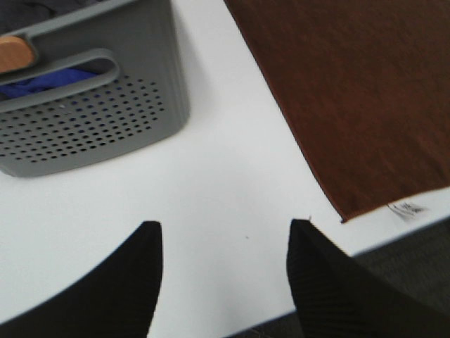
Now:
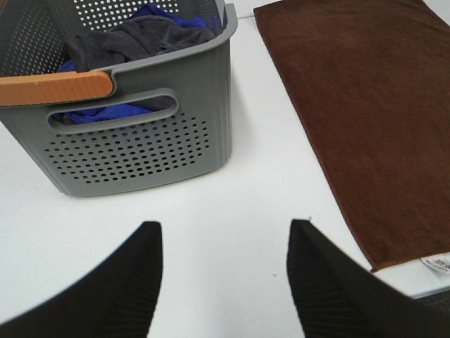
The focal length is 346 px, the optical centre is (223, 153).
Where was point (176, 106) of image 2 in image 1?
[117, 69]
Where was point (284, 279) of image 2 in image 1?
[256, 239]
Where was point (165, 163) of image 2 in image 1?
[118, 132]
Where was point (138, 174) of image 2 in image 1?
[89, 148]
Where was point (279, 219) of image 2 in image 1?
[246, 178]
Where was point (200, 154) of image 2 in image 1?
[155, 118]
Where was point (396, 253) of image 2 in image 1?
[363, 199]
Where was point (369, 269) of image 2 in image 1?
[338, 218]
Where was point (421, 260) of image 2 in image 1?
[388, 206]
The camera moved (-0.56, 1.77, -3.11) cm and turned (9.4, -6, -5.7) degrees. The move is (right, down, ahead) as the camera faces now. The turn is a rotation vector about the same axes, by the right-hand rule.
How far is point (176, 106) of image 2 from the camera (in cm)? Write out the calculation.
In image 1: (117, 69)
Lens distortion: small
Without the rotation = (117, 69) rotated by (-9.4, 6, 5.7) degrees = (163, 121)
Parallax in y = 121 − 106 = 15 px
Pixels from centre = 121 − 153 = -32 px
Depth = (focal length × move down − pixels from centre × move ahead) ÷ parallax = (346 × 1.77 − (-32) × (-3.11)) ÷ 15 = (612.42 − 99.52) ÷ 15 = 512.9 ÷ 15 = 34.2 cm
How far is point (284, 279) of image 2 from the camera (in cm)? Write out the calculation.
In image 1: (256, 239)
Lens distortion: small
Without the rotation = (256, 239) rotated by (-9.4, 6, 5.7) degrees = (284, 309)
Parallax in y = 309 − 279 = 30 px
Pixels from centre = 309 − 153 = 156 px
Depth = (focal length × move down − pixels from centre × move ahead) ÷ parallax = (346 × 1.77 − 156 × (-3.11)) ÷ 30 = (612.42 − (-485.16)) ÷ 30 = 1097.58 ÷ 30 = 36.6 cm
